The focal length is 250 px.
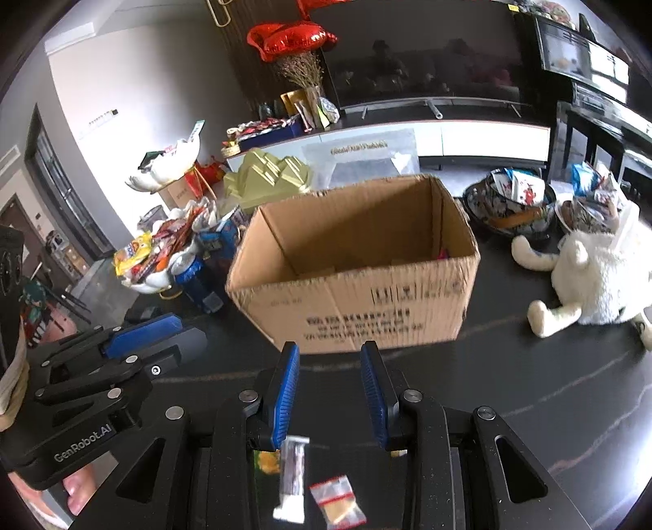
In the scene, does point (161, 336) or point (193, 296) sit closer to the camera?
point (161, 336)

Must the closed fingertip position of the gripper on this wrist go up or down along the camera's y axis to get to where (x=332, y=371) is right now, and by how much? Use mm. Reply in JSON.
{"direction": "down", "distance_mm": 79}

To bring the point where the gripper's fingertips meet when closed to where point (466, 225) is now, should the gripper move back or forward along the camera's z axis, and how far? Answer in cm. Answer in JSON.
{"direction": "forward", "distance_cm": 6.8}

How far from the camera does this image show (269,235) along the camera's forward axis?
1.120 feet

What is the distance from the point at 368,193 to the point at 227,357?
0.315m

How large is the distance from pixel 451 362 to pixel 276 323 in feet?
0.692

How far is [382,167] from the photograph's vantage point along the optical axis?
40.2 cm

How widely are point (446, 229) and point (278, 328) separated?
22.3cm

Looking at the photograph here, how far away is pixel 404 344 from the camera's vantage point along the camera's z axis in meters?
0.293

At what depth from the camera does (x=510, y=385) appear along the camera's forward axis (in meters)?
0.220

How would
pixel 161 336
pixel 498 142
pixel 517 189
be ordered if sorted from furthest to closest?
pixel 498 142 > pixel 517 189 > pixel 161 336

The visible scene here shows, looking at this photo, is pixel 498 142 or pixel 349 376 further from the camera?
pixel 498 142

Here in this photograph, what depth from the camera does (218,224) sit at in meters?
0.366

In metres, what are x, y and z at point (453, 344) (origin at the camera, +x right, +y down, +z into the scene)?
(0.155, 0.080, 0.281)

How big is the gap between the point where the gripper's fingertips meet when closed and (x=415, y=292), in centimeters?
10.9

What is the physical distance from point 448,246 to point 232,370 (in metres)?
0.343

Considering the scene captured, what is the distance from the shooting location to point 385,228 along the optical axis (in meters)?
0.335

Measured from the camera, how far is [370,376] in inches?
3.80

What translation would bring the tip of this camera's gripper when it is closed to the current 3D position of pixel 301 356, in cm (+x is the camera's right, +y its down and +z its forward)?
(-4.0, 6.6, 20.2)

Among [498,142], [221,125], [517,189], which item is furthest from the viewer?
[221,125]

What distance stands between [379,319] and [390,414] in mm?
175

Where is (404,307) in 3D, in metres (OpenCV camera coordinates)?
(0.069, 0.025, 0.226)

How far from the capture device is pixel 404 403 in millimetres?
75

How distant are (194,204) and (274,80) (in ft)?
4.302

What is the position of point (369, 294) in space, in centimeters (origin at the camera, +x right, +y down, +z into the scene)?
(3.4, 1.2, 21.4)

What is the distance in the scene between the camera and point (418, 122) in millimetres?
1006

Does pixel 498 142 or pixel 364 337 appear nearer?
pixel 364 337
